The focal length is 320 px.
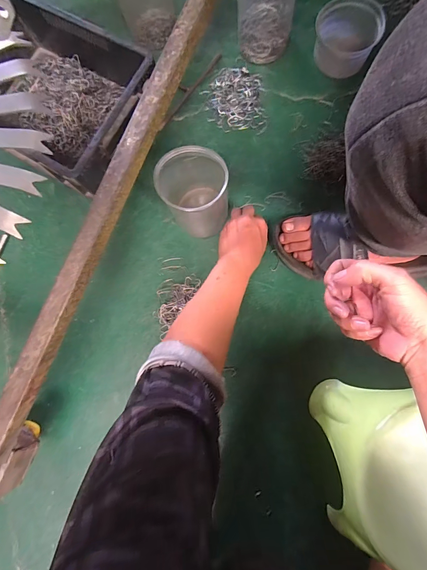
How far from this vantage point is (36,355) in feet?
1.306

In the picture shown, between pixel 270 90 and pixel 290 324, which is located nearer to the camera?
pixel 290 324

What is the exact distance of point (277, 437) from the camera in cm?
53.2

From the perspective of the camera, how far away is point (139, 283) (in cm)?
59.0

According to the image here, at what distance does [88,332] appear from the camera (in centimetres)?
58.3

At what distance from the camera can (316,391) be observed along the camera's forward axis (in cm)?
52.4

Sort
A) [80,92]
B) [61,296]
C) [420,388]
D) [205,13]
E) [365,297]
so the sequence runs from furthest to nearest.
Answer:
[80,92], [205,13], [61,296], [365,297], [420,388]

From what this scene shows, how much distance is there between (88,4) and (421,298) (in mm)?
862

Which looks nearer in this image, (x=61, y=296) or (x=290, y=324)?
(x=61, y=296)

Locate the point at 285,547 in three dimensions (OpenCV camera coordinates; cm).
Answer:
(11.0, 39.9, 48.3)

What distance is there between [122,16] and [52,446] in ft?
2.745

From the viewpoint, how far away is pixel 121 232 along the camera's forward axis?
609mm

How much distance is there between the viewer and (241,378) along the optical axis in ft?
1.785

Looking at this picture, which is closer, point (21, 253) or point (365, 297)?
point (365, 297)

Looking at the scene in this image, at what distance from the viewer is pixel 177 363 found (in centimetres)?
29.2

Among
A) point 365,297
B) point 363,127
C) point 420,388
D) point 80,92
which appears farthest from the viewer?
point 80,92

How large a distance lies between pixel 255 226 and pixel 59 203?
0.428m

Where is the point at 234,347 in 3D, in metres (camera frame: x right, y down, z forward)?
(0.036, 0.109, 0.551)

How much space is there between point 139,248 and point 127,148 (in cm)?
20.2

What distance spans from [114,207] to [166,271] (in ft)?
0.545

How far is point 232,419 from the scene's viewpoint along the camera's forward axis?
21.06 inches

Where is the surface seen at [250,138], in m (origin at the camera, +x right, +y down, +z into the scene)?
(0.070, -0.276, 0.597)

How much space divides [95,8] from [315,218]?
656 mm
